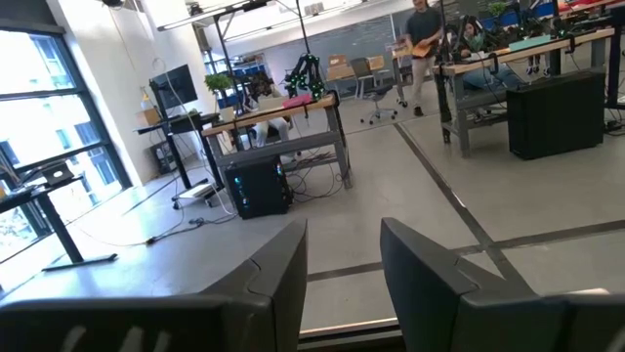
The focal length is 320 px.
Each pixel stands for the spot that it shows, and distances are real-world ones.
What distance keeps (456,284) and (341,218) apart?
229.7 cm

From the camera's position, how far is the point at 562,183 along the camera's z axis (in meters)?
1.990

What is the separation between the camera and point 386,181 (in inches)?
109.05

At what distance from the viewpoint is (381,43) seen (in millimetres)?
4744

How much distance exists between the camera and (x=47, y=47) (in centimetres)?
397.1

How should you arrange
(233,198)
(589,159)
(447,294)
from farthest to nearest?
1. (233,198)
2. (589,159)
3. (447,294)

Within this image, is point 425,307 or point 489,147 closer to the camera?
point 425,307

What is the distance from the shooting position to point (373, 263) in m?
1.738

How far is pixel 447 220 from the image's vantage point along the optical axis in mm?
1934

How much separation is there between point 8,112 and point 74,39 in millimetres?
1219

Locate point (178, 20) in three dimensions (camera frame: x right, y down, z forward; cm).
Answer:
(-216.2, -242.0, 483.8)

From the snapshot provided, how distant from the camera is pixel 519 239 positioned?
159.1 cm

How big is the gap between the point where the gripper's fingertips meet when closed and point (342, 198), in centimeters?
257.6

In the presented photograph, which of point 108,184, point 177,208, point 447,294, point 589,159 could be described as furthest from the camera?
point 108,184

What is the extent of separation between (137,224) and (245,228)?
1474 millimetres

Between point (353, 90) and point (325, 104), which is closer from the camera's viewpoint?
point (325, 104)

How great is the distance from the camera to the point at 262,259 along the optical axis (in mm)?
73

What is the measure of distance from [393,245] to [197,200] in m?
3.744

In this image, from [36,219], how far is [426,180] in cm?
393.9

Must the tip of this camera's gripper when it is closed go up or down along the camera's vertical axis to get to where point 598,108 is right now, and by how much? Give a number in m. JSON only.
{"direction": "up", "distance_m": 0.518}

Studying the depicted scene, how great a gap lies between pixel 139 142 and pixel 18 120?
4.479 feet

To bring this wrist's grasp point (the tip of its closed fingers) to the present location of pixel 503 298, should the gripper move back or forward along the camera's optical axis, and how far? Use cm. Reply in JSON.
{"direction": "back", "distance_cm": 5.3}

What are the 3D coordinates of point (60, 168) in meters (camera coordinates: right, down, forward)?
(-2.047, -0.066, 2.478)

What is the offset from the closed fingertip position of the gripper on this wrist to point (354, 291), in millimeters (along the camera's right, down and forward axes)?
(167, 551, 1460)

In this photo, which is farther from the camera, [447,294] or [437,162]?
[437,162]

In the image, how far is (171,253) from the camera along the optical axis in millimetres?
2487

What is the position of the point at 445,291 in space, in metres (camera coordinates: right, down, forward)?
(0.026, 0.023, 0.063)
